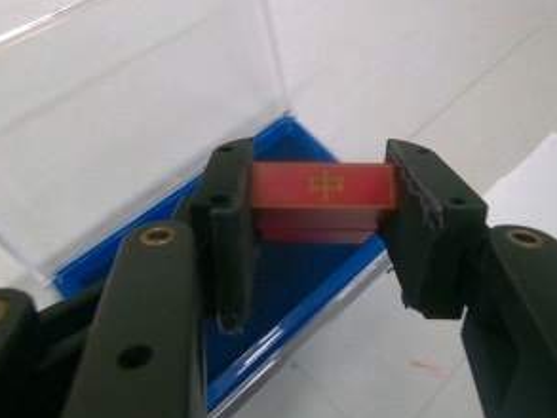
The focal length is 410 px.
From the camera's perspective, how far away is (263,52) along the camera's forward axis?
25.3cm

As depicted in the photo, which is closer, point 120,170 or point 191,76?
point 120,170

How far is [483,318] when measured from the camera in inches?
3.00

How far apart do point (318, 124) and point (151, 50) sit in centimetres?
11.1

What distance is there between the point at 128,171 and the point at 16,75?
0.094m

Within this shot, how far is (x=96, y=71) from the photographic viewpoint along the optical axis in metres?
0.240

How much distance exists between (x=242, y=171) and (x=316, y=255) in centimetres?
9.3

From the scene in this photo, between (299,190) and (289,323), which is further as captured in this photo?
(289,323)

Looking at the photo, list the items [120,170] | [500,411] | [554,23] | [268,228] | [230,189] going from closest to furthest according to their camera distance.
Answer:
[500,411], [230,189], [268,228], [120,170], [554,23]

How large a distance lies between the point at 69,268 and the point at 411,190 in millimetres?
143

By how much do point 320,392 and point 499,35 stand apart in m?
0.254

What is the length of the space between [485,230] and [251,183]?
5.4 cm

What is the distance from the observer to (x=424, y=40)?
0.265 metres

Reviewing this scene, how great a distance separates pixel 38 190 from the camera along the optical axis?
0.671 feet

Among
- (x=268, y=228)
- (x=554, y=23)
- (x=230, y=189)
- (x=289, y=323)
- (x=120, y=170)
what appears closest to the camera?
(x=230, y=189)

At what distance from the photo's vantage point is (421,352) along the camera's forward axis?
0.178 meters

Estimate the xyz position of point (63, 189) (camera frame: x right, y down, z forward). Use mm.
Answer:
(-106, -10, 206)

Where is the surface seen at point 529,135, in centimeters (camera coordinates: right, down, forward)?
(14.6, -4.3, 23.4)

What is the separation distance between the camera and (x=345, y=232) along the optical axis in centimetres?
11.4

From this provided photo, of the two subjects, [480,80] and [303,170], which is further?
[480,80]

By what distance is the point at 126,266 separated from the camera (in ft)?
0.226

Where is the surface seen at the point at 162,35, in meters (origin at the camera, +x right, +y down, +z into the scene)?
(-0.071, -0.106, 0.255)

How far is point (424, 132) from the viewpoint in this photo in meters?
0.232
